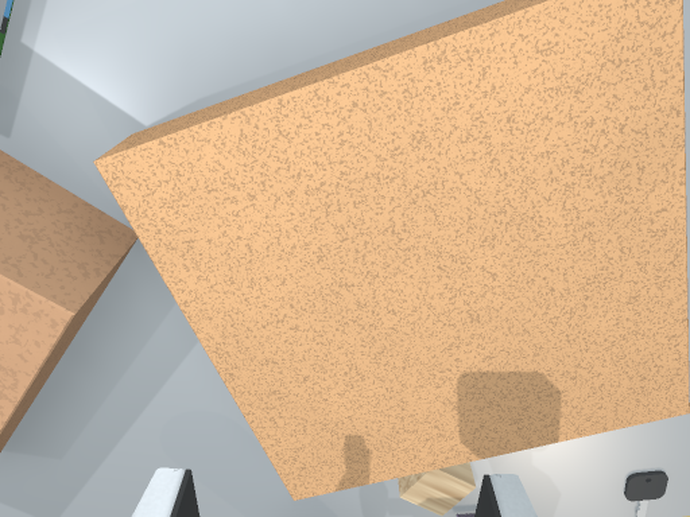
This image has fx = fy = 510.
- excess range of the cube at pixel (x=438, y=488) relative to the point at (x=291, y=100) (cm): 11.7
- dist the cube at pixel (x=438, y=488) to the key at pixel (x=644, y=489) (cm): 15.7
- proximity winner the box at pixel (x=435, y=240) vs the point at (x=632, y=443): box at pixel (x=435, y=240)
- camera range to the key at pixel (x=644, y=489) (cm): 34.7
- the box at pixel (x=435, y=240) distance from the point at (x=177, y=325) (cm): 15.8
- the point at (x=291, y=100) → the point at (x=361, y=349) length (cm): 11.8
